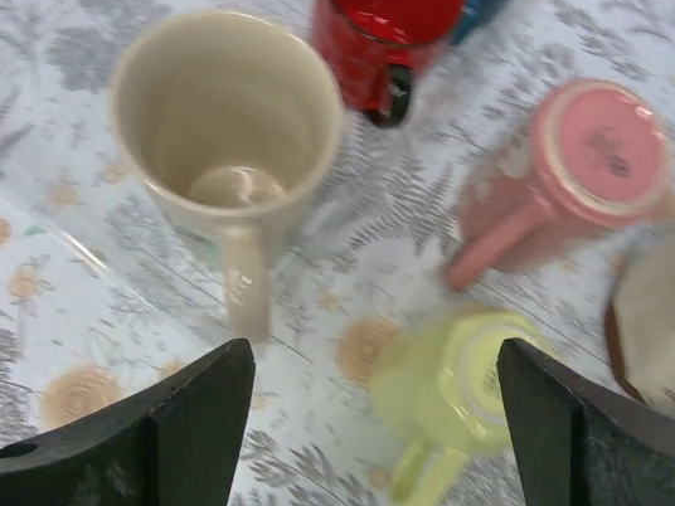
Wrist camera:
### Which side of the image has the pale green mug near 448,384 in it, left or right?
Right.

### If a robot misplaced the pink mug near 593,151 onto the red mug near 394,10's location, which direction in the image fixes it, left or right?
Right.

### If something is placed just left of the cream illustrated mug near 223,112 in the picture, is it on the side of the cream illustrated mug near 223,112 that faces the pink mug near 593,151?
No.

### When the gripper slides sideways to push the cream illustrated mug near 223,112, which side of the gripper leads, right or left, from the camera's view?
Left.

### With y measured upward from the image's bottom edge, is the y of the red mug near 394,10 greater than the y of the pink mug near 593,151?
Yes.

